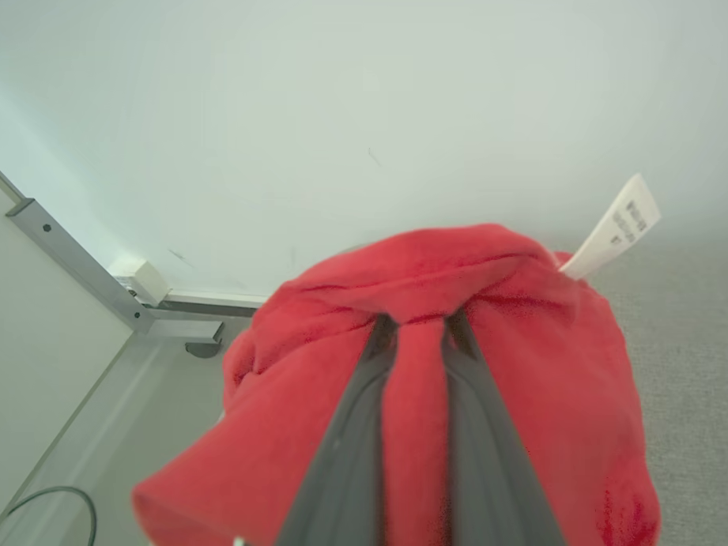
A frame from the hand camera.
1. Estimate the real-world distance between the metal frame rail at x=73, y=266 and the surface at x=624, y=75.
About 84cm.
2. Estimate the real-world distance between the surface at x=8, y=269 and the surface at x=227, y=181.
About 36cm.
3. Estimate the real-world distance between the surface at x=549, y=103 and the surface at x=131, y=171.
About 59cm.
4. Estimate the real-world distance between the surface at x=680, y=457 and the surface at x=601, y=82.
About 33cm.
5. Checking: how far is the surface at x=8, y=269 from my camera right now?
About 62cm.
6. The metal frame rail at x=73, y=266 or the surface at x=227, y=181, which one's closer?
The surface at x=227, y=181.
